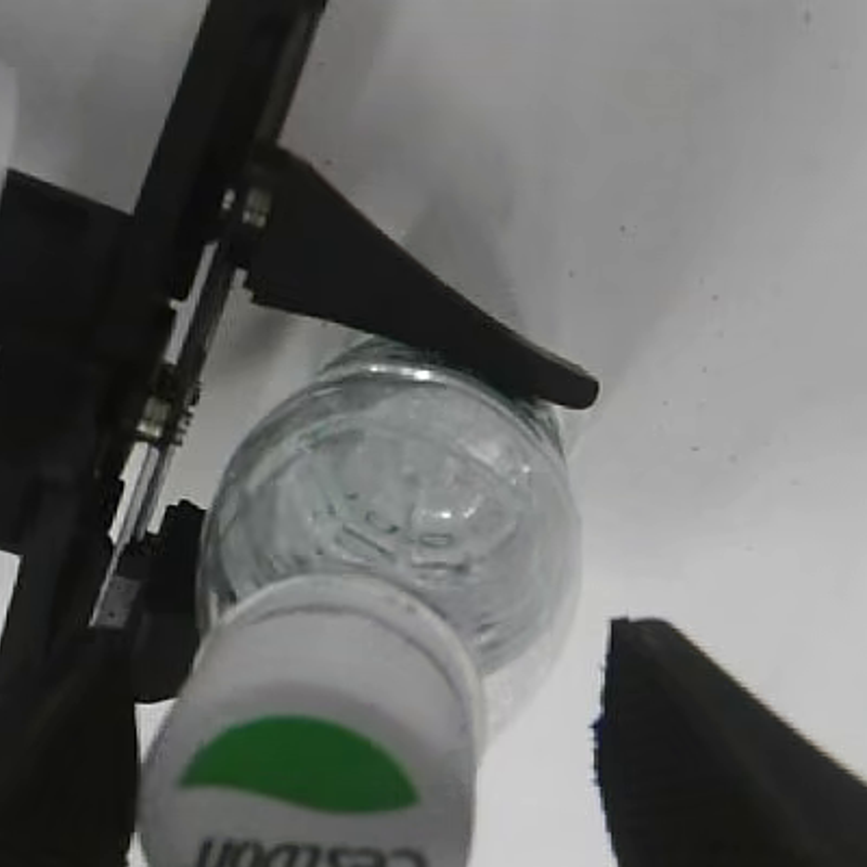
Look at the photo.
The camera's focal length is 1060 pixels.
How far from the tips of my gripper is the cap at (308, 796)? 2.9 centimetres
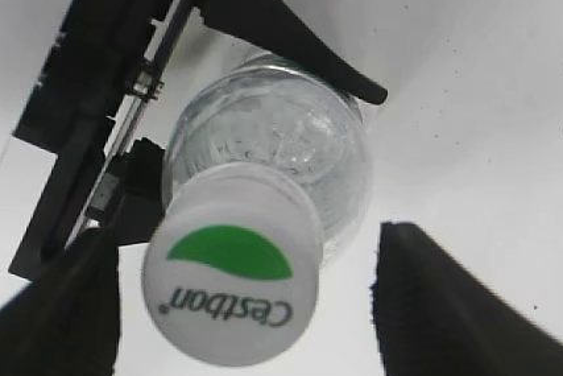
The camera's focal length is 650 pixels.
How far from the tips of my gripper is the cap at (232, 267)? 1.4 centimetres
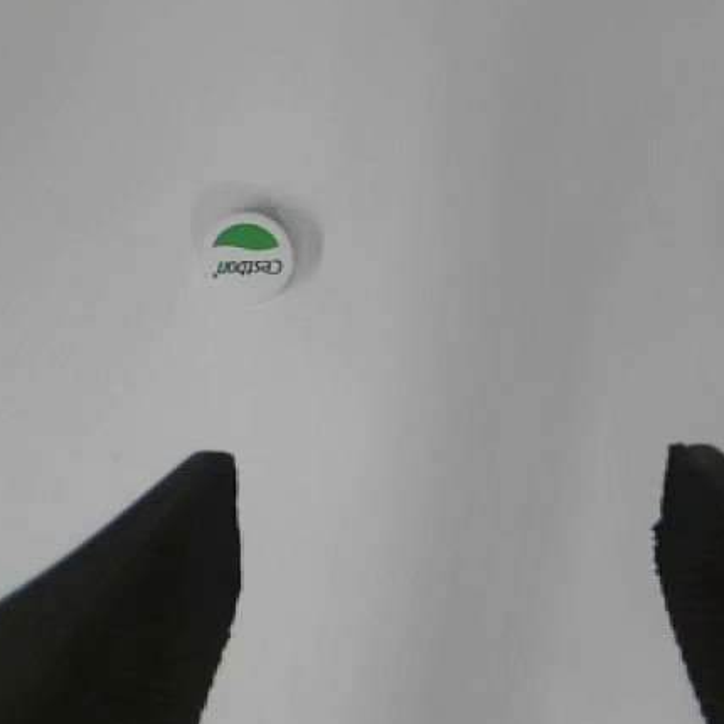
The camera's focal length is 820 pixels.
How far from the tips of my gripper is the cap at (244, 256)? 18.3 centimetres
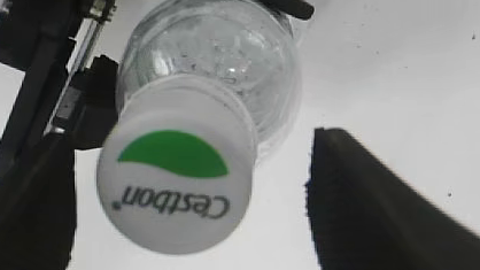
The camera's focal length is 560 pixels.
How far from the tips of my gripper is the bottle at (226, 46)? 5.3 centimetres
